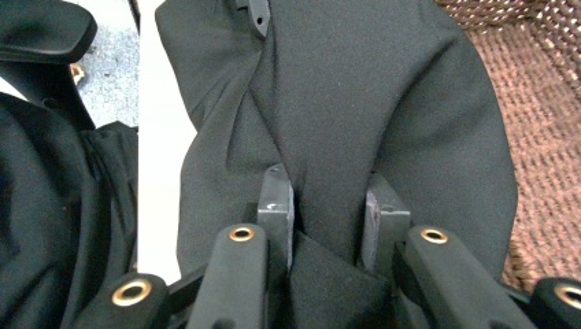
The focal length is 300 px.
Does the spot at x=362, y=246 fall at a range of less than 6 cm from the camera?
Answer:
no
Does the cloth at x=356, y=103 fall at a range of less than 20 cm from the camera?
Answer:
yes
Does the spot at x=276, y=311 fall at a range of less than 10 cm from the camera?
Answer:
yes
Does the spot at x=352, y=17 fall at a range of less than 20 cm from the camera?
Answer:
yes
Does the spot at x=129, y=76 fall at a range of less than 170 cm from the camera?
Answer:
yes
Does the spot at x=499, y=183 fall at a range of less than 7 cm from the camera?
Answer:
no
